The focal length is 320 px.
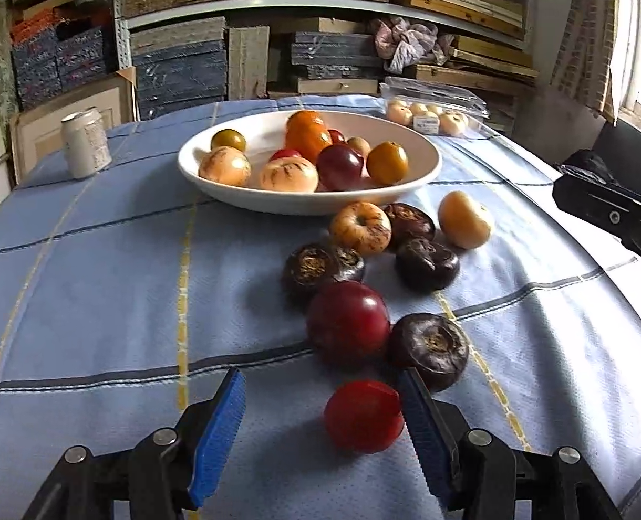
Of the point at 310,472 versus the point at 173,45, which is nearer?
the point at 310,472

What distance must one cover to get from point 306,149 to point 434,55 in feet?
4.138

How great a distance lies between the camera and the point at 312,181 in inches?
9.35

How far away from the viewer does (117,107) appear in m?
0.986

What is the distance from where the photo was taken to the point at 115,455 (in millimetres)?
64

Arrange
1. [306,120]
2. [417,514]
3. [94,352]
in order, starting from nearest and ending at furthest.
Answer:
1. [417,514]
2. [94,352]
3. [306,120]

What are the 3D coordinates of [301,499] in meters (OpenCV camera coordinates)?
(-0.008, 0.096, 0.104)

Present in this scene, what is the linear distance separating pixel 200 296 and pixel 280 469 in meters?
0.114

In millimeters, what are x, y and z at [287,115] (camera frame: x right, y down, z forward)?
(-44, -193, 399)

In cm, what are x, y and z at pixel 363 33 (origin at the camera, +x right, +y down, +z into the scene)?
(19.4, -106.4, 122.6)

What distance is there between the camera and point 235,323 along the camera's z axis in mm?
173

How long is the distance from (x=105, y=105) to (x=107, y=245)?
3.836 feet

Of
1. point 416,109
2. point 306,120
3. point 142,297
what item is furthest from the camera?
point 416,109

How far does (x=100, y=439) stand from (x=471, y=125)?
59.4 cm

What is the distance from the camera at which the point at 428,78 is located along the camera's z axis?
1161mm

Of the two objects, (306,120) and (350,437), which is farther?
(306,120)

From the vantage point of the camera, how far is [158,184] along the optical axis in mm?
306

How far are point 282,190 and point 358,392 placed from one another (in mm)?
158

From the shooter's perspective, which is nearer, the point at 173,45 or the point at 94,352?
the point at 94,352

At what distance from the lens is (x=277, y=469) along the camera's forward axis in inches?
4.47

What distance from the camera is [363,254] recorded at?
0.202 m

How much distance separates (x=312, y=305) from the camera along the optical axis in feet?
0.485

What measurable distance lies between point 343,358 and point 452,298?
0.094 meters
